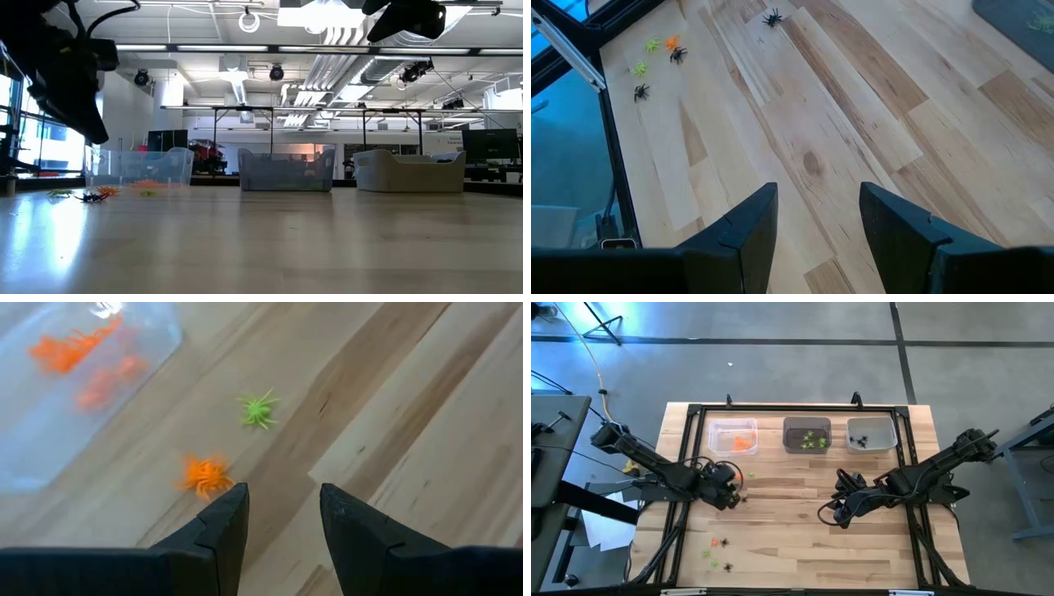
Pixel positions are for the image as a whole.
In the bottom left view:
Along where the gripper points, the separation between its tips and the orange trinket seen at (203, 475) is 3.0 inches.
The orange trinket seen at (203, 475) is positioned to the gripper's left.
